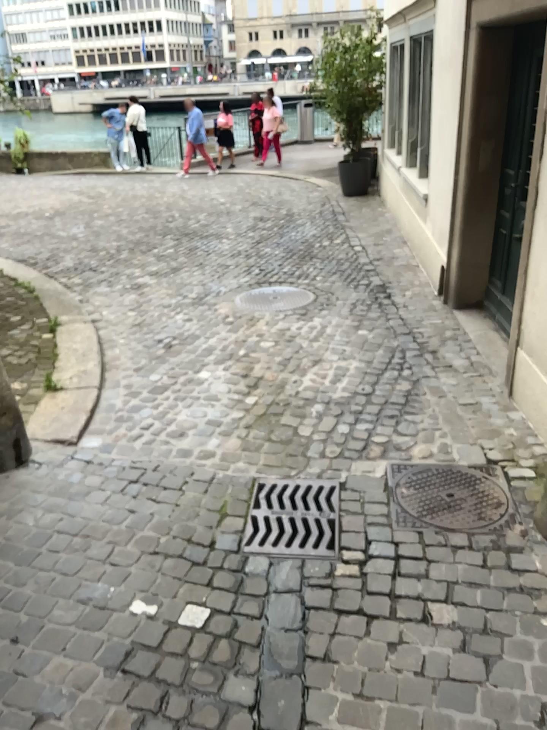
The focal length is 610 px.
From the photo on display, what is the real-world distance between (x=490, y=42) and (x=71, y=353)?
3.42 metres

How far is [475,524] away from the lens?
246cm

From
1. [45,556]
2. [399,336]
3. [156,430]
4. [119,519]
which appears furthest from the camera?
[399,336]

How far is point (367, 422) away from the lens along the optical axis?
130 inches

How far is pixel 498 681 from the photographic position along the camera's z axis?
1.74 metres

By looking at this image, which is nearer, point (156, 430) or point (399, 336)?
point (156, 430)

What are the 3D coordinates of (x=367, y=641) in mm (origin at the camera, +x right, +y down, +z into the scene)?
(297, 887, 1914)

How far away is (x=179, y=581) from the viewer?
219 centimetres

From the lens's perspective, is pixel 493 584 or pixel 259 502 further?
pixel 259 502

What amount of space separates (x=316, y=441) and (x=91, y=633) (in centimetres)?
150

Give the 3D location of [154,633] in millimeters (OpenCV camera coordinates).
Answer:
(-377, 879, 1955)

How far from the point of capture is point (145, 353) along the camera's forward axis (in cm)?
418

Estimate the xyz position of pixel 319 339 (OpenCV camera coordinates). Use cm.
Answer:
(33, -12, 431)

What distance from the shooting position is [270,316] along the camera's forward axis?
4.68 m

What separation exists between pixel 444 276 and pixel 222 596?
11.3 ft

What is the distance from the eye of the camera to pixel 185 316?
15.5 ft

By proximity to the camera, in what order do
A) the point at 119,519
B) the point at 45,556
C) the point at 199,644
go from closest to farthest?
the point at 199,644, the point at 45,556, the point at 119,519

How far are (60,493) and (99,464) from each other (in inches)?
11.4

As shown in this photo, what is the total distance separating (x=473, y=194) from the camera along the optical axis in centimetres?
441

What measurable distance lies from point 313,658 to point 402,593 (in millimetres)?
421

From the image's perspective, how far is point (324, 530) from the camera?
8.14 feet

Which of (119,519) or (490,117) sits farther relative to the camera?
(490,117)

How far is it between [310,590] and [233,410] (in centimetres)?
142
